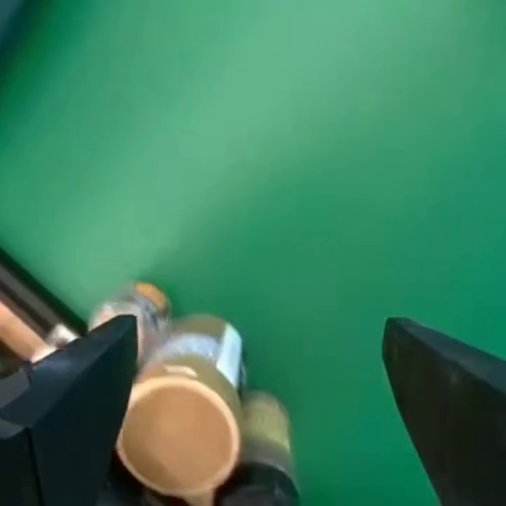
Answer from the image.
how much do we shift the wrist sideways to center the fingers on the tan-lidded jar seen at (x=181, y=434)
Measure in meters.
Looks like 0.021 m left.
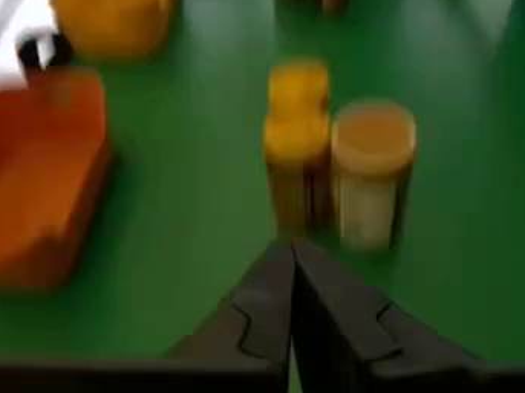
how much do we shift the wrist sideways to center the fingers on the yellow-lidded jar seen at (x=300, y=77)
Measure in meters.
Looks like 0.032 m right.
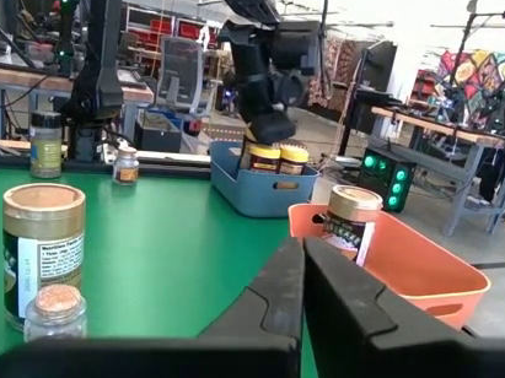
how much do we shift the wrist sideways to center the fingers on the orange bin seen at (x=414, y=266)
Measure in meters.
Looks like 0.175 m right.
